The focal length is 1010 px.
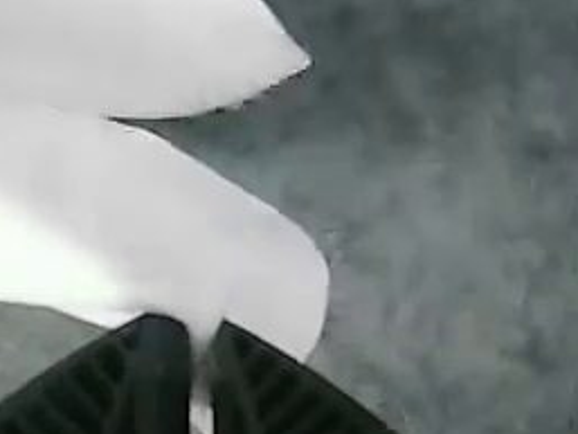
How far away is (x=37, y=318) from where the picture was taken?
0.788ft

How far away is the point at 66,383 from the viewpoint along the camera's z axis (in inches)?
4.54

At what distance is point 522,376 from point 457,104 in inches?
2.79

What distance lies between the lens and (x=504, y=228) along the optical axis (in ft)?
0.80

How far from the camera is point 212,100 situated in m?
0.22

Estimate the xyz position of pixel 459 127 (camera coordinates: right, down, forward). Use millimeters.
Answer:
(40, -21, 235)

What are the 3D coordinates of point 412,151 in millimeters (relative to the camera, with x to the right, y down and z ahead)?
(29, -15, 236)

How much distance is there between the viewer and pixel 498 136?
0.775 feet

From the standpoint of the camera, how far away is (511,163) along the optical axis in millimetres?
238

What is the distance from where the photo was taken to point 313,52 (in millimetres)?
227

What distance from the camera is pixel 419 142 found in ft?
0.77

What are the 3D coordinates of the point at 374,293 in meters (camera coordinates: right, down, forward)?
(0.021, 0.018, 0.245)

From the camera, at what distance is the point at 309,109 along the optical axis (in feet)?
0.76
